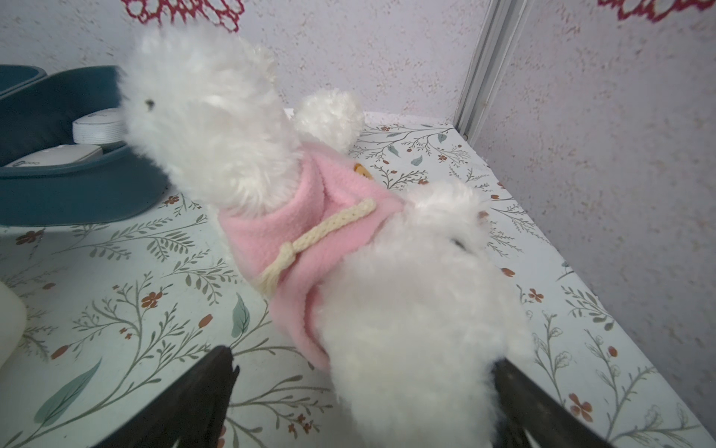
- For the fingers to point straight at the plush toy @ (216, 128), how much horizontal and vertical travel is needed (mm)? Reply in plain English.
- Move 48 millimetres to the left and 76 millimetres up.
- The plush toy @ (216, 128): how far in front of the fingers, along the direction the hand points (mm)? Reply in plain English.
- 26 millimetres or so.
